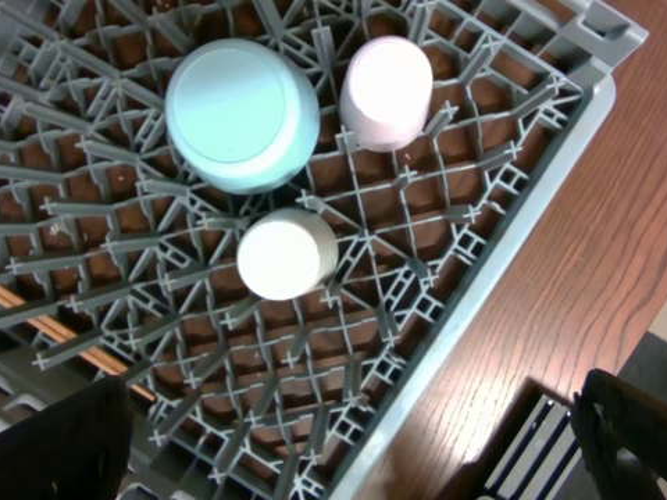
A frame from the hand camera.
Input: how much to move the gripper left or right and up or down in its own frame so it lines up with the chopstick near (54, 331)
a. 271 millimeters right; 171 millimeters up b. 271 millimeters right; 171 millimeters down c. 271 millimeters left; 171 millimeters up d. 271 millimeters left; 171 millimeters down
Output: d
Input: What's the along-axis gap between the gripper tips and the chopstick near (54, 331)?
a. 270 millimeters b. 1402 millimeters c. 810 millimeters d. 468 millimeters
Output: a
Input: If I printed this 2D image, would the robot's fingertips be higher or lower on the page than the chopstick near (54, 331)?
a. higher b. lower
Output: b
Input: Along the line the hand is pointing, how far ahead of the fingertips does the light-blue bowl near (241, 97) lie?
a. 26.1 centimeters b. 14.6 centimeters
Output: a
